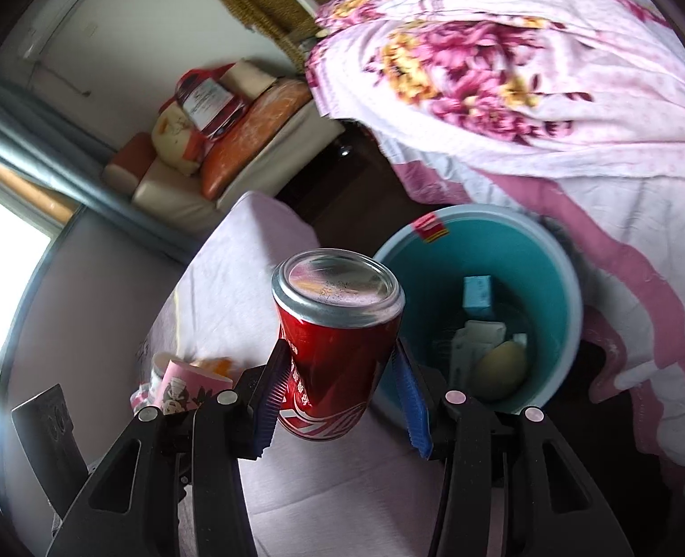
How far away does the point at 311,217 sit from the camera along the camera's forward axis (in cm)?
124.0

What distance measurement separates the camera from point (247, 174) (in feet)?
3.415

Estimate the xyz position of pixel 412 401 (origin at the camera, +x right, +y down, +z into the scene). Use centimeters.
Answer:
(2.3, 4.1, 8.4)

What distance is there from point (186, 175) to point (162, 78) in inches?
28.69

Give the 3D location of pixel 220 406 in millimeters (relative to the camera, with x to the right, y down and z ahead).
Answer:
(-36, 38, 69)

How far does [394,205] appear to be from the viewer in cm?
99.8

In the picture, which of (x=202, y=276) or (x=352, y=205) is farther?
(x=352, y=205)

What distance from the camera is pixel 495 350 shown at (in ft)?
1.122

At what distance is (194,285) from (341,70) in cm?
49.6

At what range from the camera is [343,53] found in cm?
39.3

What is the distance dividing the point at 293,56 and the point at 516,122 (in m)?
1.548

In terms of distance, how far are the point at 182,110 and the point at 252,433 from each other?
1629 millimetres

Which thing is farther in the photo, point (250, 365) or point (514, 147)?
point (250, 365)

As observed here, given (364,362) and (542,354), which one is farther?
(542,354)

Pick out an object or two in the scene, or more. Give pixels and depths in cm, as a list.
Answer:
- teal bin (548, 266): 21.7 cm
- red can (338, 346): 9.8 cm

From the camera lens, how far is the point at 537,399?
6.38 inches

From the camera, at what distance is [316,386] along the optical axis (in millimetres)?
110

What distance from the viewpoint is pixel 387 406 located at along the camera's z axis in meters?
0.237
